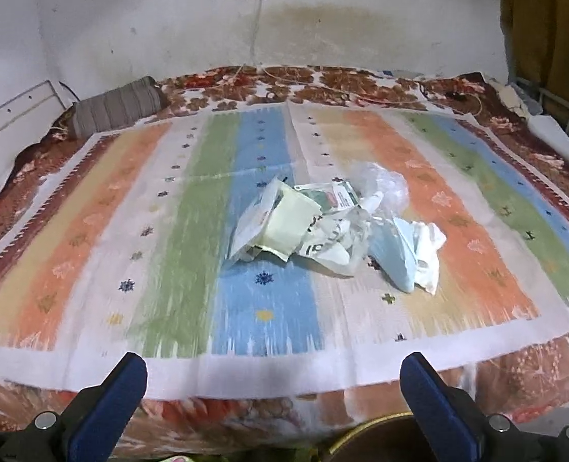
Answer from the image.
What's the depth to the point at [388, 165]? Tell me briefly. -> About 63.7 cm.
What is the depth value of the point at [34, 266]? Tell me briefly. -> It's 41.3 cm away.
Checking: how far is the point at [195, 325] from my camera right now? Tell me briefly. -> It's 33.5 cm away.
Given the point at [51, 255] and the point at [422, 71], return the one farther from the camera. Tell me briefly. -> The point at [422, 71] sits farther back.
Is the gap between the camera and the point at [236, 1] smaller than 60 cm? Answer yes or no. -> no
